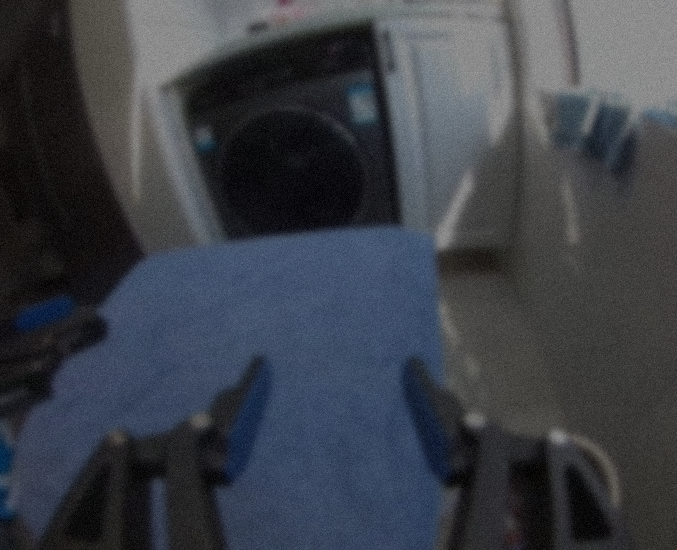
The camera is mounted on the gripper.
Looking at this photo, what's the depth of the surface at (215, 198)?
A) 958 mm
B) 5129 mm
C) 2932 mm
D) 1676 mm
A) 958 mm
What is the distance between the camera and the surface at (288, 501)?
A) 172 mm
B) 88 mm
A) 172 mm
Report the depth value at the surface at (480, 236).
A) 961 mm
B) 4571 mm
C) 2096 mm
A) 961 mm
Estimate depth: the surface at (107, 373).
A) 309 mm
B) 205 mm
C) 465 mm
A) 309 mm
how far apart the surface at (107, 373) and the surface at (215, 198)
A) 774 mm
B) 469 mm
A) 774 mm
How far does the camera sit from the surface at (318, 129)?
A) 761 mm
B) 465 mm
A) 761 mm
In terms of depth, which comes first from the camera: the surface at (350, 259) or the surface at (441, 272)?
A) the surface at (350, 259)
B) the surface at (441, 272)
A) the surface at (350, 259)
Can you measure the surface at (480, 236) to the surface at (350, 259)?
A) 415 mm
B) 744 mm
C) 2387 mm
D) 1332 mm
B) 744 mm
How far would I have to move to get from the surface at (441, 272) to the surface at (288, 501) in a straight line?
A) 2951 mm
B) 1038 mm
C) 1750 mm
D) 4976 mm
B) 1038 mm
